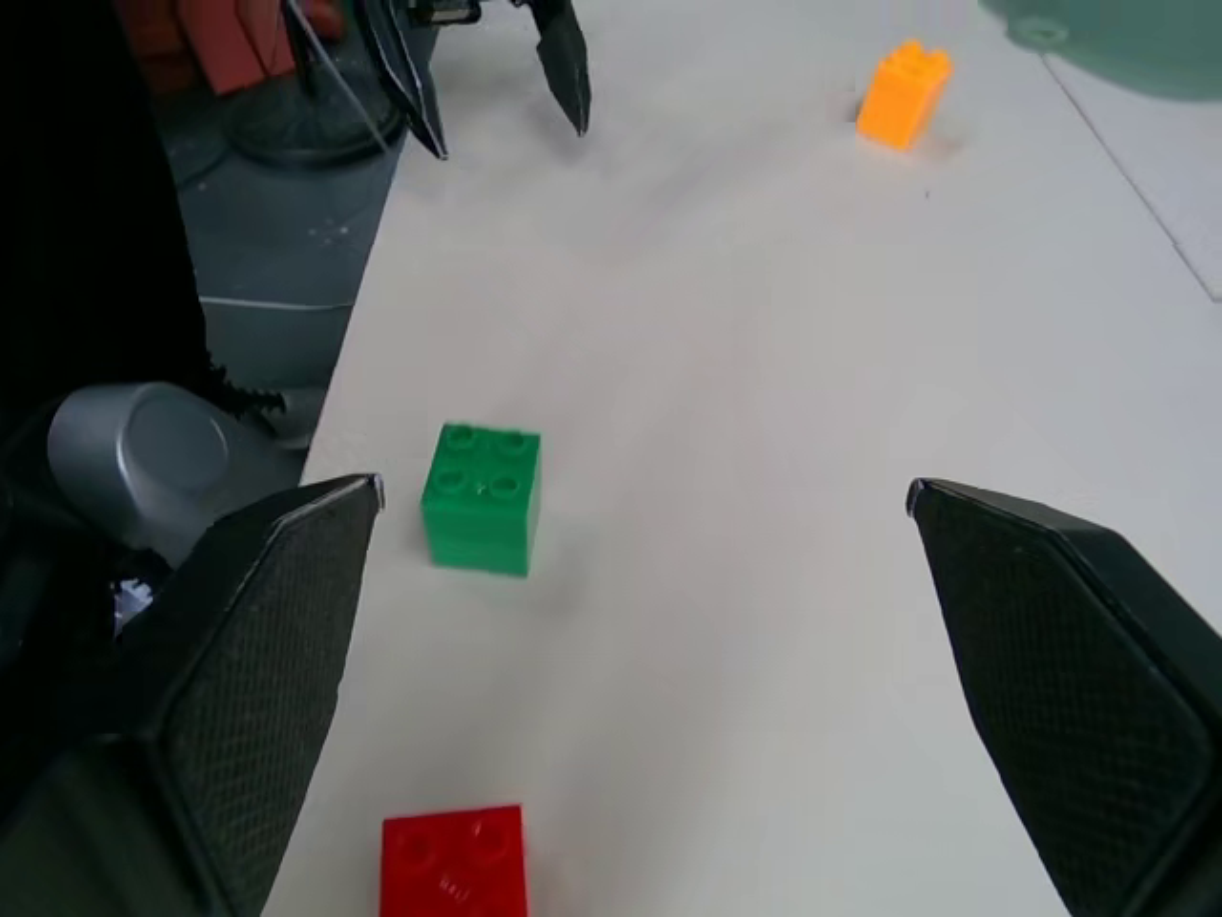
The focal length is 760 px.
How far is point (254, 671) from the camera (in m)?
0.065
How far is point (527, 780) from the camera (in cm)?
20.2
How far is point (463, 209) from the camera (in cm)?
37.4
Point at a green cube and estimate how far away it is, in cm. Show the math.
Location: (478, 499)
Edge pixels: (425, 490), (537, 506)
Apparent size = √((537 − 425)² + (506 − 490)²) = 113 px
Real size ≈ 3.1 cm
Distance = focal length × real size / apparent size = 760 × 3.1 / 113 = 20.8 cm
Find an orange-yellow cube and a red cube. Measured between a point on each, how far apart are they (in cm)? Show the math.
Orange-yellow cube: pixel (902, 98), depth ≈ 42.0 cm
Red cube: pixel (455, 864), depth ≈ 15.8 cm
Gap across the image ≈ 35.0 cm
Depth gap = 42.0 − 15.8 = 26.2 cm
Distance = √(gap across the image² + depth gap²) = √(35.0² + 26.2²) = 43.7 cm
